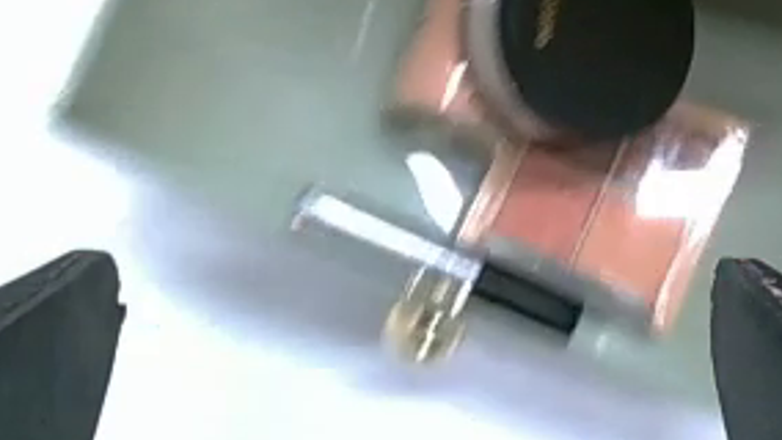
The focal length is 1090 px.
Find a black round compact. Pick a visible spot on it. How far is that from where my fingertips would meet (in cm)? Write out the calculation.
Where the fingertips would meet: at (408, 280), depth ≈ 14.9 cm
Black round compact: at (582, 4), depth ≈ 29.0 cm
Forward = object depth - fingertip depth = 29.0 - 14.9 = 14.1 cm
Right of the fingertips ≈ 4.2 cm
Down from the fingertips ≈ -5.8 cm
Total distance = √(forward² + right² + down²) = √(14.1² + 4.2² + (-5.8)²) = 15.8 cm
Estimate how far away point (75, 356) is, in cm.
13.6
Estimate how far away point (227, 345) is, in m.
0.340
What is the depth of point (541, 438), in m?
0.355
